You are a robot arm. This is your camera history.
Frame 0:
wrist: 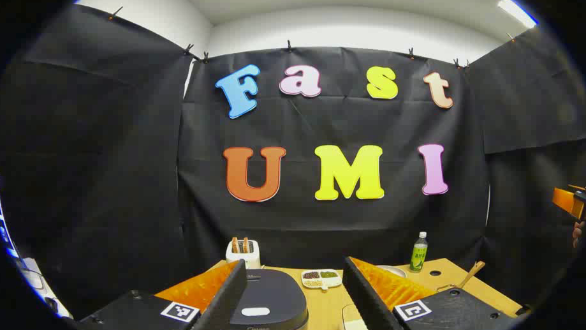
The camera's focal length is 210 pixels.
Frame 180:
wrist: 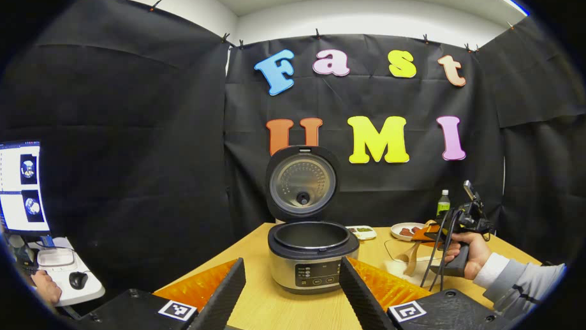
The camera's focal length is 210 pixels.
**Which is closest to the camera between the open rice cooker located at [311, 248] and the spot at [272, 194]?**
The open rice cooker located at [311, 248]

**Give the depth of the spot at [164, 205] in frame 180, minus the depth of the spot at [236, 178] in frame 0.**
-183mm

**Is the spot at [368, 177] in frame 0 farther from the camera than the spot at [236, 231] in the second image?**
No

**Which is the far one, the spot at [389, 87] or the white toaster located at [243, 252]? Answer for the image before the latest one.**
The spot at [389, 87]

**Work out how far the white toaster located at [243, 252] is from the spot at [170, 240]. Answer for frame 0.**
~449mm

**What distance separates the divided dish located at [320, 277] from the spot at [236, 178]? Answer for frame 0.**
~644mm

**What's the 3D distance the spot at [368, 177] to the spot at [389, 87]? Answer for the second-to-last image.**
~596mm

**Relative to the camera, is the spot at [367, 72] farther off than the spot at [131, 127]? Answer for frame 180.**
Yes

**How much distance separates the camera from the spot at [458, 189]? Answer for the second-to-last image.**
~794mm

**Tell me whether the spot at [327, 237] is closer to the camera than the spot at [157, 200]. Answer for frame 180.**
Yes

